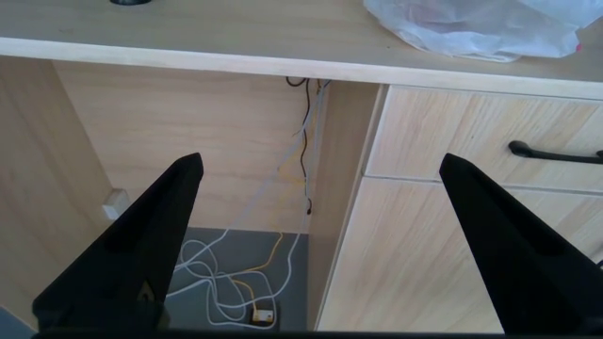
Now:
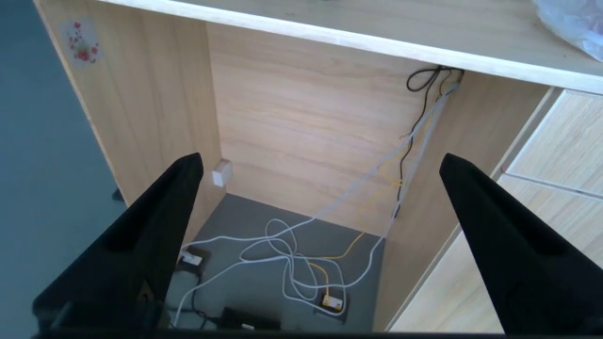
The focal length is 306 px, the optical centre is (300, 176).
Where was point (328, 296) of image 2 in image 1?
[257, 310]
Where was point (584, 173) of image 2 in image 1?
[434, 163]
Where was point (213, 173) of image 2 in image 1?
[104, 208]
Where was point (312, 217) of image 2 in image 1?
[228, 229]
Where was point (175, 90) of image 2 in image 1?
[12, 126]
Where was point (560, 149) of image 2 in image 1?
[405, 144]
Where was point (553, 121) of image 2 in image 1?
[390, 119]
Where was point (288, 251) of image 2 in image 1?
[209, 273]
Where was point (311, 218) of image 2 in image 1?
[227, 231]
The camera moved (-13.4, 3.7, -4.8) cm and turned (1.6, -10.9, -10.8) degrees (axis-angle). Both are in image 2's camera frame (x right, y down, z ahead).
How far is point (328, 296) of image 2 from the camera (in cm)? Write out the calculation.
Same point in image 1: (257, 310)
Lens distortion: small
Without the rotation = (257, 310) rotated by (-1.6, 10.9, 10.8) degrees = (290, 313)
Shift in x = 290 − 328 = -38 px
Pixels from centre = 290 − 300 = -10 px
Depth = (focal length × move right − pixels from centre × move ahead) ÷ shift = (306 × (-13.4) − (-10) × (-4.8)) ÷ (-38) = (-4100.4 − 48) ÷ (-38) = -4148.4 ÷ (-38) = 109.2 cm
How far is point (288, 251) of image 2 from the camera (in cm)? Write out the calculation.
Same point in image 1: (209, 273)
Lens distortion: small
Without the rotation = (209, 273) rotated by (-1.6, 10.9, 10.8) degrees = (252, 265)
Shift in x = 252 − 288 = -36 px
Pixels from centre = 252 − 300 = -48 px
Depth = (focal length × move right − pixels from centre × move ahead) ÷ shift = (306 × (-13.4) − (-48) × (-4.8)) ÷ (-36) = (-4100.4 − 230.4) ÷ (-36) = -4330.8 ÷ (-36) = 120.3 cm
